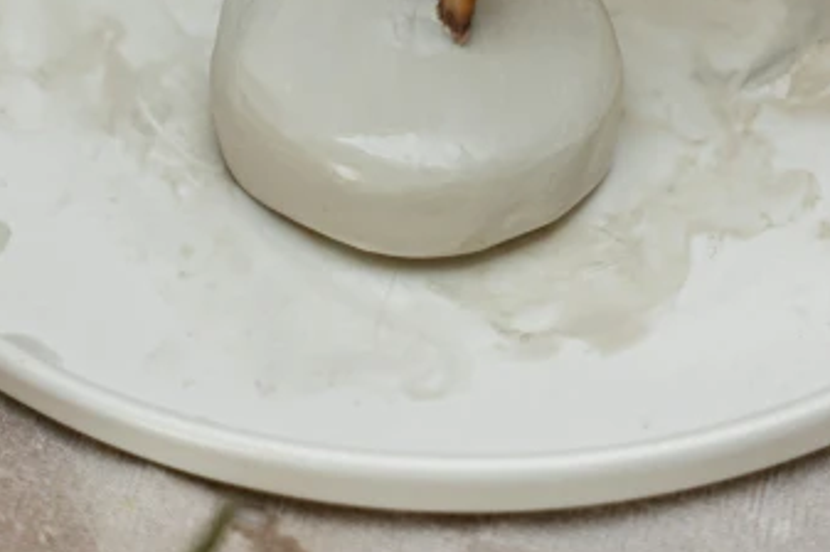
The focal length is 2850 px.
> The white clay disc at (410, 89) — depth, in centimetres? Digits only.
44.4
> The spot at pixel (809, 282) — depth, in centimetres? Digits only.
43.8
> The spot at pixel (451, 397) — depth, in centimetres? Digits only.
42.1
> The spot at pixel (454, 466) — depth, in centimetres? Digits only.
40.9
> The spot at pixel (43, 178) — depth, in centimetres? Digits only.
44.9
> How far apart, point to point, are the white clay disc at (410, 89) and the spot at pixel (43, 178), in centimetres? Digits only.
6.0
